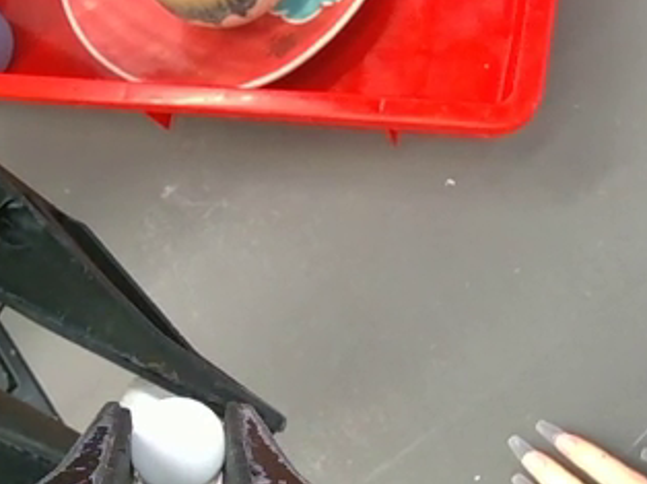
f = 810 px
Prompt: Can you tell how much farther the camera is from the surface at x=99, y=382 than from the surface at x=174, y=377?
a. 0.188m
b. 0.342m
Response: b

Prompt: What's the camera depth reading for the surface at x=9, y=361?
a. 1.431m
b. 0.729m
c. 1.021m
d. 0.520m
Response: d

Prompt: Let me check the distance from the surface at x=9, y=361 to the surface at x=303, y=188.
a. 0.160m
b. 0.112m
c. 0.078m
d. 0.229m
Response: d

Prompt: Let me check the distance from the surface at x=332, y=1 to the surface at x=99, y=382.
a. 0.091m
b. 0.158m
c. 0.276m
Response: c

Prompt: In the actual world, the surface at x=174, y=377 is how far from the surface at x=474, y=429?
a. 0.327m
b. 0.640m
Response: a

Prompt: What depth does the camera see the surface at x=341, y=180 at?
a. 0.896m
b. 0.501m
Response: b

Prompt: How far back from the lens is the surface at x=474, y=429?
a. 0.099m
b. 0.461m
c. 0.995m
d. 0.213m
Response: b

